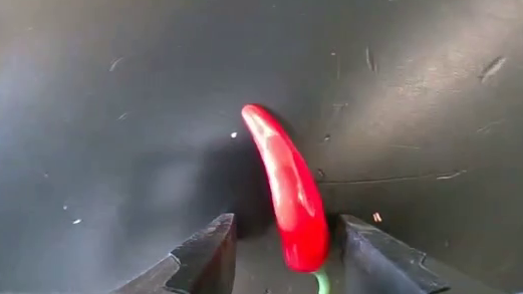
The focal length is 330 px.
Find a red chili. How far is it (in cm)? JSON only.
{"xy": [284, 187], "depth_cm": 9.5}
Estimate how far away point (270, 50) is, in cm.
10.1
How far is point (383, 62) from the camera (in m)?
0.099
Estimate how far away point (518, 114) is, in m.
0.099
